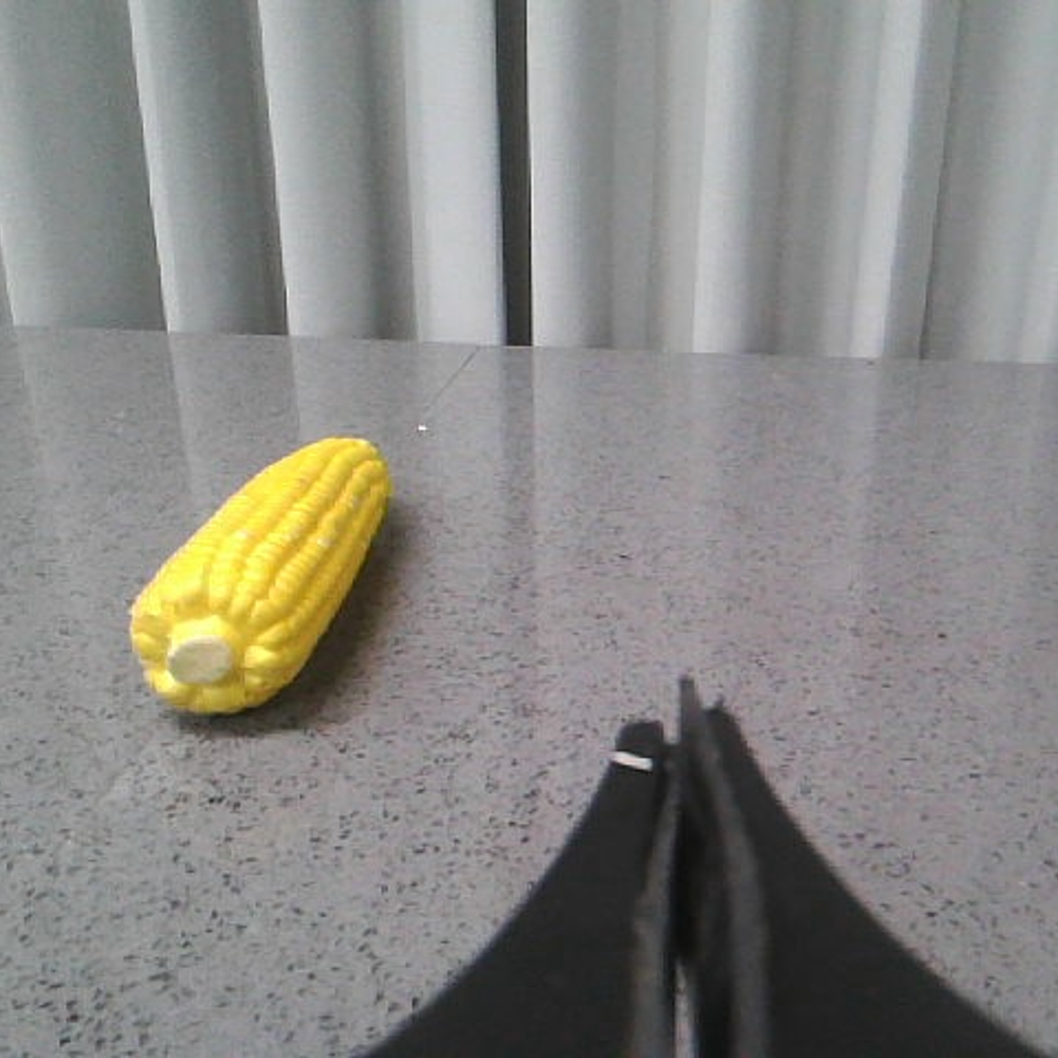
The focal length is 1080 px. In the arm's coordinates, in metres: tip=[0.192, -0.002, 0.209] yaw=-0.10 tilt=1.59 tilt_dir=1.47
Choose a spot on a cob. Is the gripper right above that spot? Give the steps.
Cob: at (241, 605)
Where the gripper would land: below the image
Offset right in the image ≈ -0.118 m
Offset up in the image ≈ 0.167 m
Image right, in the arm's axes = (cos(yaw), sin(yaw)) = (cos(-0.10), sin(-0.10)) = (0.995, -0.100)
Image up, in the arm's axes = (-sin(yaw), cos(yaw)) = (0.100, 0.995)
Move = offset right * image right + offset up * image up = -0.118 * (0.995, -0.100) + 0.167 * (0.100, 0.995) = (-0.101, 0.178) m
Goal = tip + move = (0.192, -0.002) + (-0.101, 0.178) = (0.091, 0.176) m
Length of the move = sqrt((-0.101)^2 + 0.178^2) = 0.205 m
Lined up (within 0.02 m)? 0.205 >= 0.02, so no
